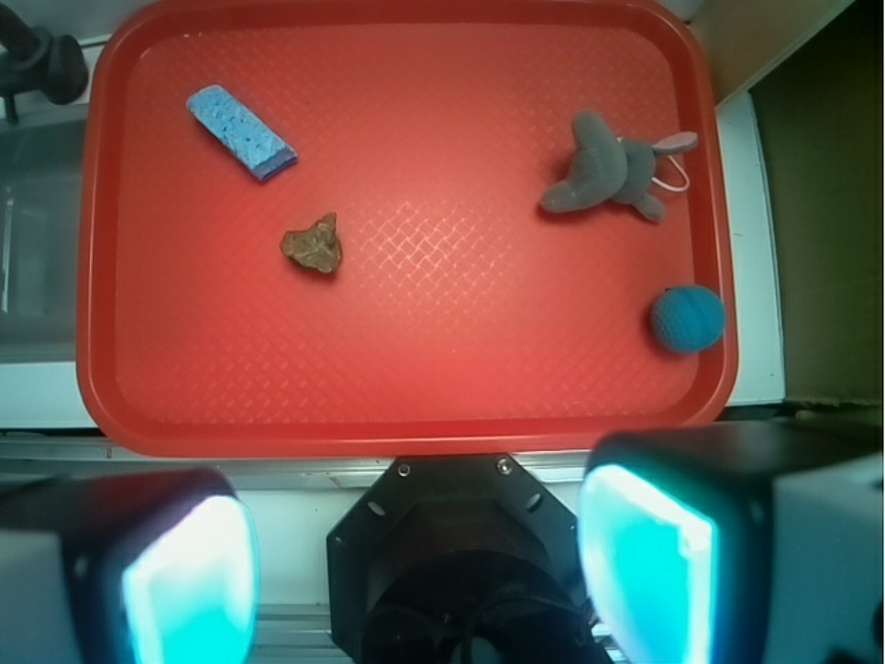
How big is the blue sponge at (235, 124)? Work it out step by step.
Physical size ≈ 6.8 cm
Opposite edges: (202, 90), (281, 170)
Size in the image = sqrt((281 - 202)^2 + (170 - 90)^2) = 112 px
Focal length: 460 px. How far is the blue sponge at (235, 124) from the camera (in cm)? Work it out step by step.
Depth = focal length * physical size / size in the image = 460 * 6.8 / 112 = 27.9 cm
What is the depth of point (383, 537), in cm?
25.4
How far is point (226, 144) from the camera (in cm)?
27.0
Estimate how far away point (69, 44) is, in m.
0.273
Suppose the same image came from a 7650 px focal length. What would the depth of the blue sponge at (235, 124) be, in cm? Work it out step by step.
Depth = focal length * physical size / size in the image = 7650 * 6.8 / 112 = 464.5 cm
